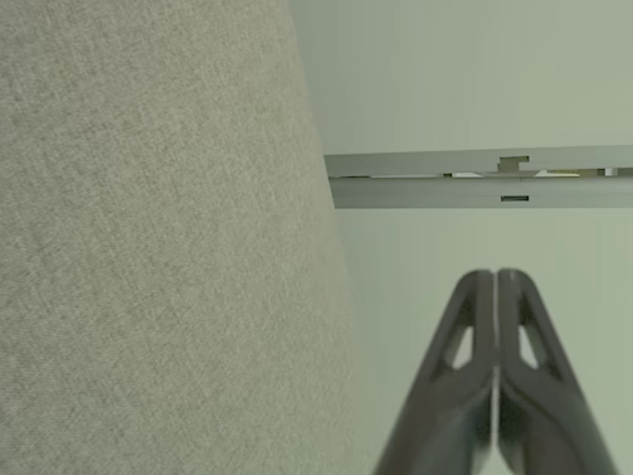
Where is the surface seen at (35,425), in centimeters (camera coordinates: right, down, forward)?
(-8.1, 5.6, 20.4)

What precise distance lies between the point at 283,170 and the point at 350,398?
182 millimetres

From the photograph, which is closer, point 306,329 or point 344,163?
point 306,329

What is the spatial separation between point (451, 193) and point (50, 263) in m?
0.59

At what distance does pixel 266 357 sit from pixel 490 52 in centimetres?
45.8

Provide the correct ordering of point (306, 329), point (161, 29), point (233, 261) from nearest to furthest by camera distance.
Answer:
point (161, 29)
point (233, 261)
point (306, 329)

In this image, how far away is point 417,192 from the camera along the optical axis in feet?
2.48

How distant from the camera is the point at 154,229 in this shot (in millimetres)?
253

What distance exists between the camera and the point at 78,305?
219 mm

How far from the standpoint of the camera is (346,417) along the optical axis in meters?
0.44

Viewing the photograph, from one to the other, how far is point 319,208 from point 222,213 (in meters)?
0.12

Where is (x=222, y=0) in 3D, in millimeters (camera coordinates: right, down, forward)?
(-42, -111, 309)

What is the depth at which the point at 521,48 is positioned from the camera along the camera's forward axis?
630 mm

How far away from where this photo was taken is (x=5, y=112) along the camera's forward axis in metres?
0.20

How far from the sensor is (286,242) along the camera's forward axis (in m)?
0.36

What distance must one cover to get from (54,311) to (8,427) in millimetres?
36

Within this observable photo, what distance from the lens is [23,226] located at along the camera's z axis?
0.20 metres

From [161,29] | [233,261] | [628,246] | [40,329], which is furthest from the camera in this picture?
[628,246]

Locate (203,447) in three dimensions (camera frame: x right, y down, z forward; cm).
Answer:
(-4.6, 8.9, 27.6)

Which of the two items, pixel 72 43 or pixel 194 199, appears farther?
pixel 194 199

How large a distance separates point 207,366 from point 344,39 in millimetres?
497

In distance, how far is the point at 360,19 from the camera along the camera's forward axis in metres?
0.68
